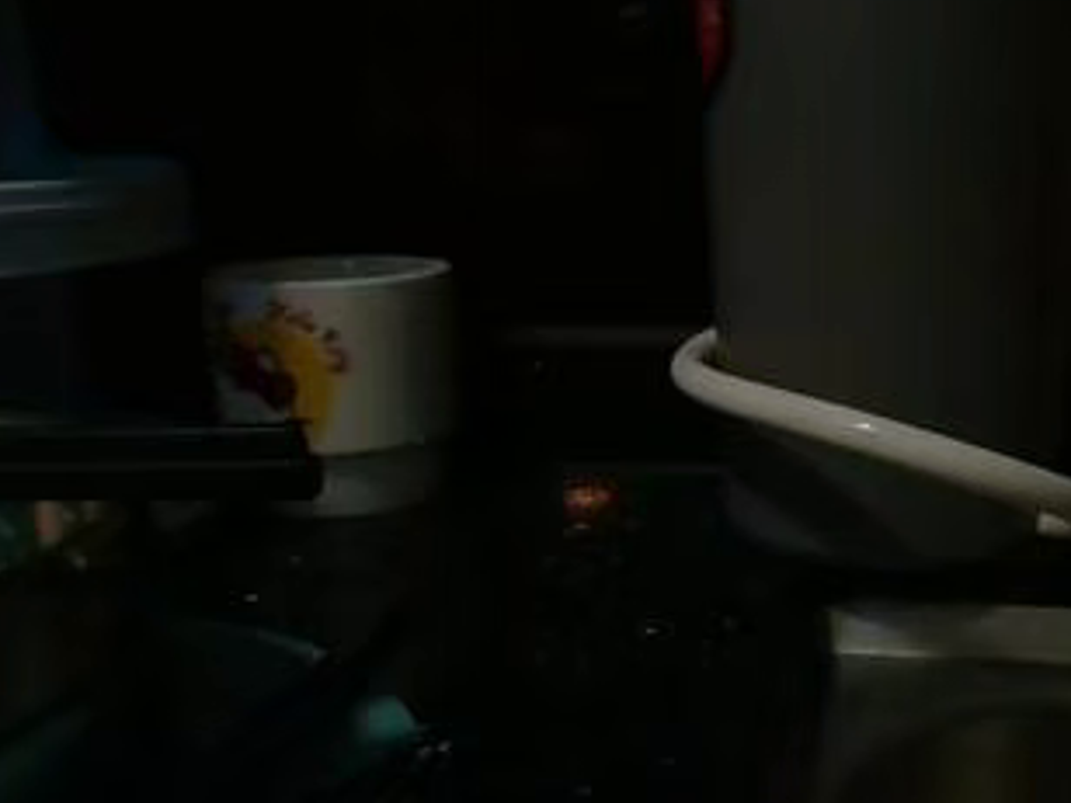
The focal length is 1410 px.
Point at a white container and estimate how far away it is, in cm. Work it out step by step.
Location: (335, 349)
Edges: (217, 390), (450, 380)
Size in pixels = √((450 − 217)² + (390 − 380)²) = 233 px
True size ≈ 7.7 cm
Depth = focal length × true size / size in pixels = 1410 × 7.7 / 233 = 46.6 cm
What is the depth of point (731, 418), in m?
0.434
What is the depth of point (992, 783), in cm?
40.5
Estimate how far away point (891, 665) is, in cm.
42.1
